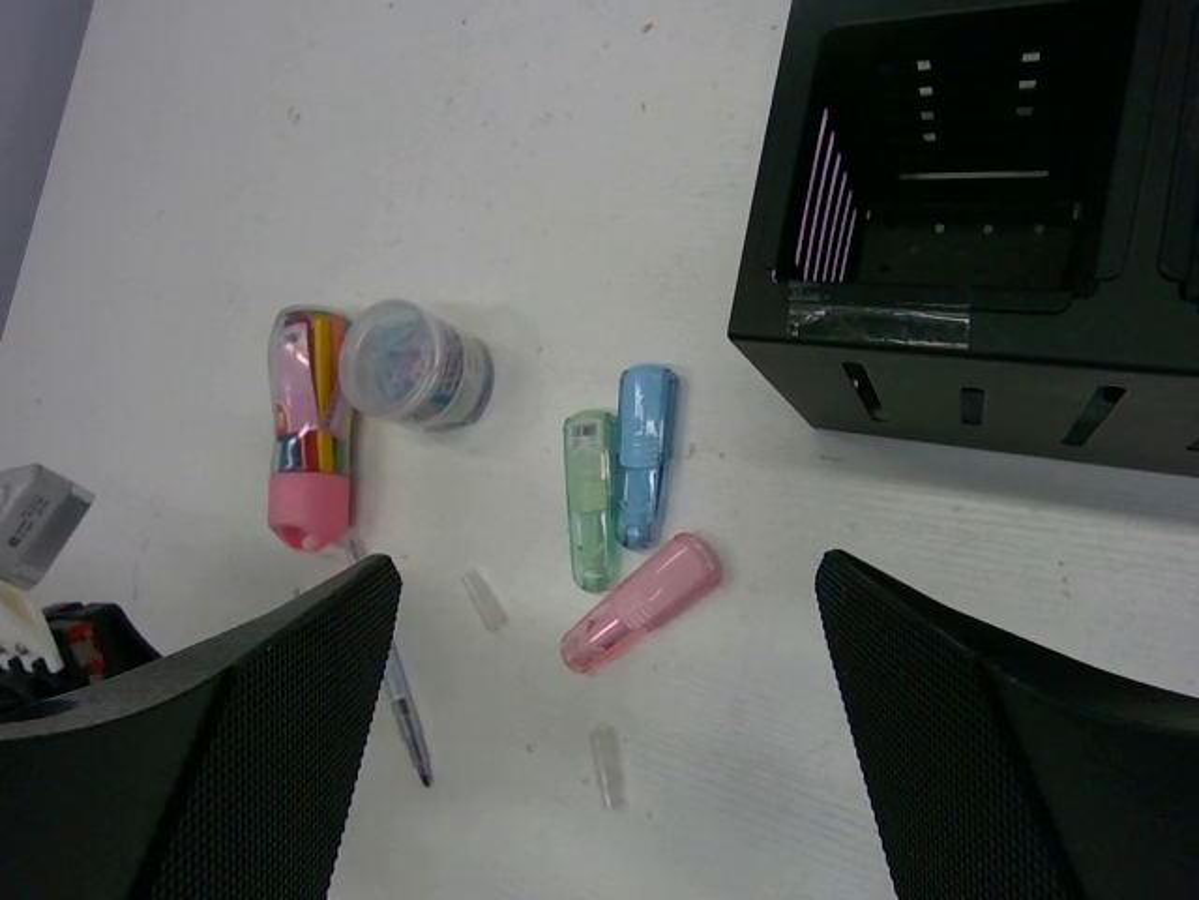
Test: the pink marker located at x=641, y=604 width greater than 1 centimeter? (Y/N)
Y

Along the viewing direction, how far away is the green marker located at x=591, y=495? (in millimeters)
It's roughly 345 millimeters from the lens.

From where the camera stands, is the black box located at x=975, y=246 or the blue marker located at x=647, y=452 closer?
The black box is the nearer one.

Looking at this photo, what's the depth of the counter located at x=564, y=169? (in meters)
Approximately 0.397 meters.

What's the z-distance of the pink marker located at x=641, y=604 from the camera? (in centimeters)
I'd say 32.5 centimeters.

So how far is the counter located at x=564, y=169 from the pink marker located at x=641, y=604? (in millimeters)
I get 235 millimeters.

